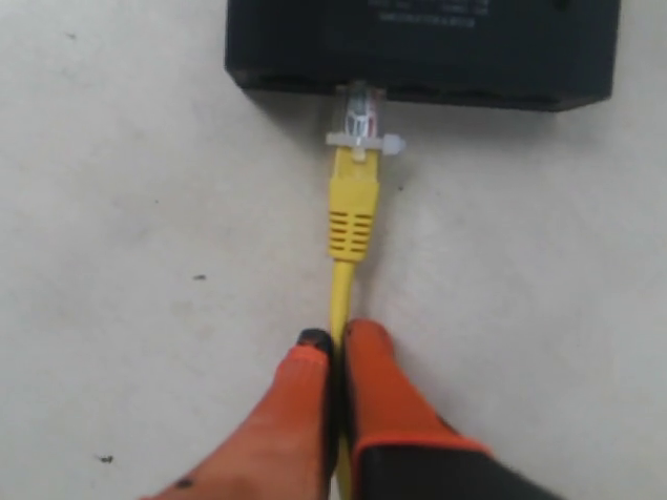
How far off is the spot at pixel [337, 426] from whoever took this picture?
0.112 metres
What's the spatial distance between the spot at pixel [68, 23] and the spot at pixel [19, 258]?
0.058 metres
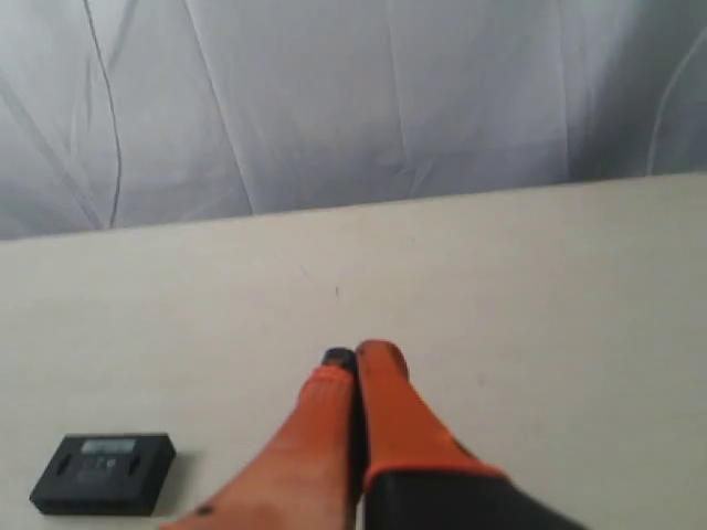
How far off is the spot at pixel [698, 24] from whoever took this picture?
0.667 metres
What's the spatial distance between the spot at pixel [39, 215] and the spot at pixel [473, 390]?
0.772 metres
